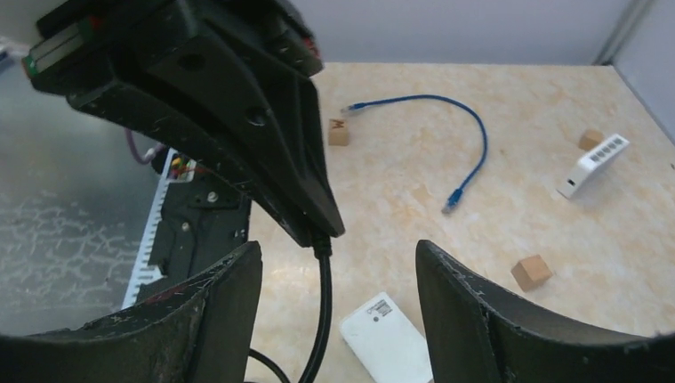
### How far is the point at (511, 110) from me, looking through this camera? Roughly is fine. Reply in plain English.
Roughly 678 mm from the viewpoint.

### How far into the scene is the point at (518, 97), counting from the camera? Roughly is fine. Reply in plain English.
The point at (518, 97) sits about 702 mm away.

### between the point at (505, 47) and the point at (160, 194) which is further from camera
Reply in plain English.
The point at (505, 47), I'd say.

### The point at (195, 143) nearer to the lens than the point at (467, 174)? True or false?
True.

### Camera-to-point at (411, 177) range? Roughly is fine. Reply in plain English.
It's about 577 mm away.

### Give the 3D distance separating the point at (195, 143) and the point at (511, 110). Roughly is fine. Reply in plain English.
Roughly 658 mm in a straight line.

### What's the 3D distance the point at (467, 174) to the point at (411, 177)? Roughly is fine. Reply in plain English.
88 mm or so.

